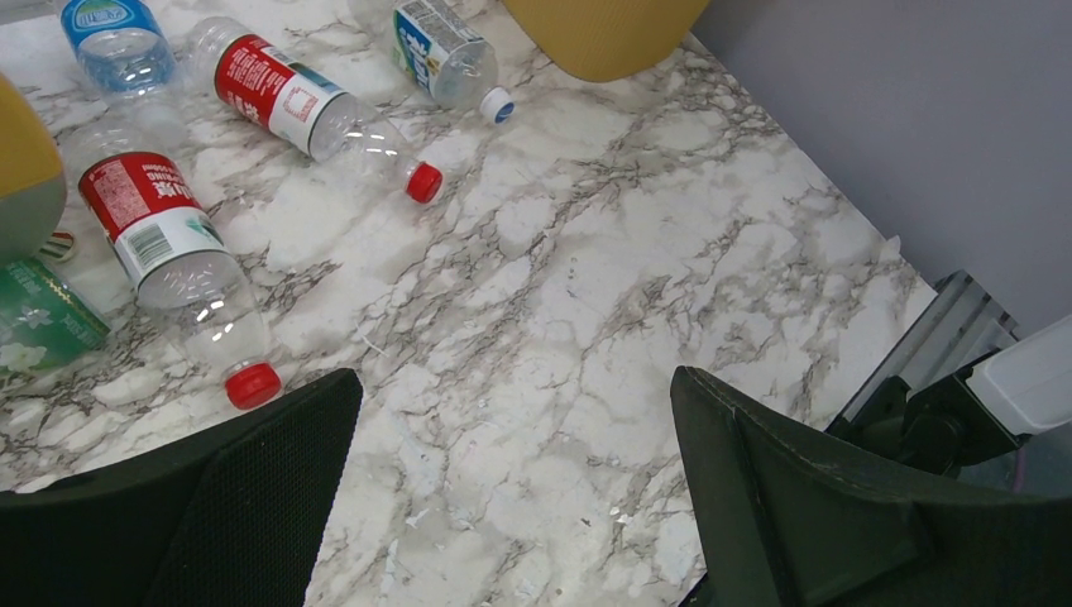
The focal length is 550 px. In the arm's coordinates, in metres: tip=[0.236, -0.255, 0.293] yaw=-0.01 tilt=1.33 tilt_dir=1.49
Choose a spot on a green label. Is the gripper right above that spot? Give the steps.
Green label: pixel (53, 328)
Where the gripper would land: (422, 497)
Offset right in the picture ≈ -0.231 m
Offset up in the picture ≈ 0.086 m
Picture right, in the arm's axes = (cos(yaw), sin(yaw)) = (cos(-0.01), sin(-0.01)) = (1.000, -0.010)
Picture up, in the arm's axes = (-sin(yaw), cos(yaw)) = (0.010, 1.000)
Move = offset right · picture right + offset up · picture up = -0.231 · (1.000, -0.010) + 0.086 · (0.010, 1.000) = (-0.230, 0.088) m
Goal = tip + move = (0.236, -0.255) + (-0.230, 0.088) = (0.006, -0.167) m
Length of the move = √((-0.230)² + 0.088²) = 0.246 m
Lined up (within 0.02 m)? 0.246 ≥ 0.02, so no
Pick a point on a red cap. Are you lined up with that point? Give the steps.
Red cap: pixel (254, 385)
Where the gripper would land: (422, 497)
Offset right in the picture ≈ -0.116 m
Offset up in the picture ≈ 0.061 m
Picture right, in the arm's axes = (cos(yaw), sin(yaw)) = (cos(-0.01), sin(-0.01)) = (1.000, -0.010)
Picture up, in the arm's axes = (-sin(yaw), cos(yaw)) = (0.010, 1.000)
Move = offset right · picture right + offset up · picture up = -0.116 · (1.000, -0.010) + 0.061 · (0.010, 1.000) = (-0.115, 0.062) m
Goal = tip + move = (0.236, -0.255) + (-0.115, 0.062) = (0.121, -0.193) m
Length of the move = √((-0.115)² + 0.062²) = 0.131 m
Lined up (within 0.02 m)? 0.131 ≥ 0.02, so no
